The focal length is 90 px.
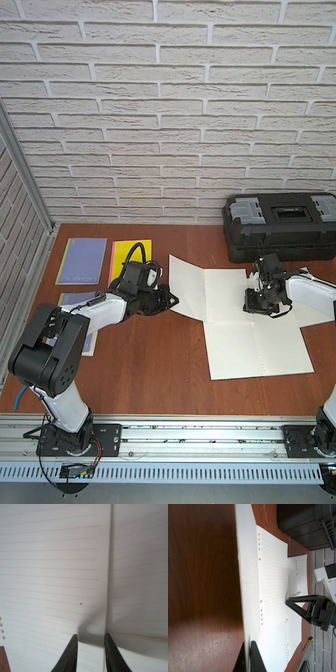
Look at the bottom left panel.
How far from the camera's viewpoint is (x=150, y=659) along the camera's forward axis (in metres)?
0.085

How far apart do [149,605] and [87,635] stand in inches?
2.67

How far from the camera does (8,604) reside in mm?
129

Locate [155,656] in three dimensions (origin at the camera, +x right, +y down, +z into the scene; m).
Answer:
(0.069, 0.061, 0.083)

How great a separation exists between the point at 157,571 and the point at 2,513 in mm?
151

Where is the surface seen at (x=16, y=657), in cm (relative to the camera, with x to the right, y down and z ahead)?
(-10.0, 9.7, 15.4)

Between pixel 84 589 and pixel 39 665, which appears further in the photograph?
pixel 39 665

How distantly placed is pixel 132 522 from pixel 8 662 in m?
0.243

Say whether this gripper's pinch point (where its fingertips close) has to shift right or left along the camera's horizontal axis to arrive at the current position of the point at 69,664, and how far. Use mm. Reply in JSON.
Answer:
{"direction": "left", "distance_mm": 20}

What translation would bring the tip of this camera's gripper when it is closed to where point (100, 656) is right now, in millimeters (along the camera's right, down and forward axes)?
(8, 19, 5)

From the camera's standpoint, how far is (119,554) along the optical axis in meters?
0.074

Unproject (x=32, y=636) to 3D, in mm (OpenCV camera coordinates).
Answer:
(-66, 57, 129)

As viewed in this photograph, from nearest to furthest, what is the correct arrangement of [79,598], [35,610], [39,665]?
[79,598], [35,610], [39,665]

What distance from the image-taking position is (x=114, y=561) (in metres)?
0.076

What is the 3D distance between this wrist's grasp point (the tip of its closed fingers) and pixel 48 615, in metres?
0.057

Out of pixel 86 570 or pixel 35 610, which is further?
pixel 35 610

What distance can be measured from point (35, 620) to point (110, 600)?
0.093 meters

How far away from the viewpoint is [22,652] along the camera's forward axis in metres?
0.146

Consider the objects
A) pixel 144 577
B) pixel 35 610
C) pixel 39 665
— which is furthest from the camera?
pixel 39 665

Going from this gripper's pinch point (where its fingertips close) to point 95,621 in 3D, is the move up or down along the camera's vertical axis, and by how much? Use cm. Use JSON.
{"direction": "up", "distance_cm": 1.9}

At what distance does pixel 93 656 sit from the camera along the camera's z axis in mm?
103

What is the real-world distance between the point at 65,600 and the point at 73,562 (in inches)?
1.45

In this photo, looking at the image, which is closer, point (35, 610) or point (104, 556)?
point (104, 556)

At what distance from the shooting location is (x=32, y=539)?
0.096m

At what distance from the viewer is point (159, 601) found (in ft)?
0.235

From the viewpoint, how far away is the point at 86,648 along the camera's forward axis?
0.343ft
